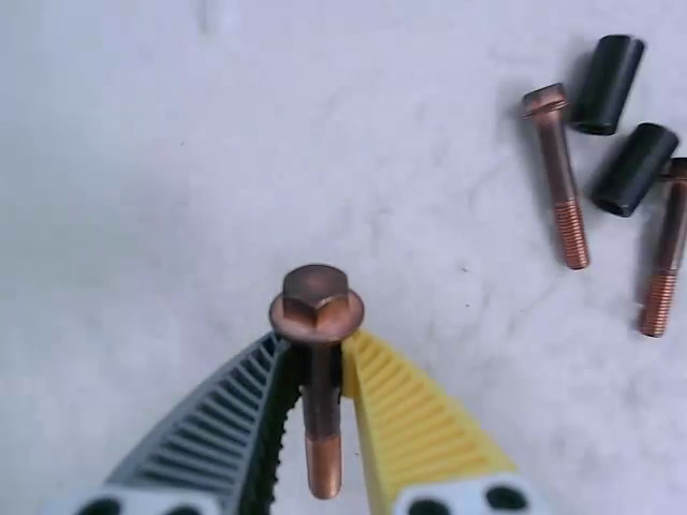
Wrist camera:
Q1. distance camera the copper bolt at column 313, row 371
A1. 11.6 cm.

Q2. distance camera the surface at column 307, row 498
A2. 20.9 cm.

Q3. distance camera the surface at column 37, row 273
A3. 20.3 cm.

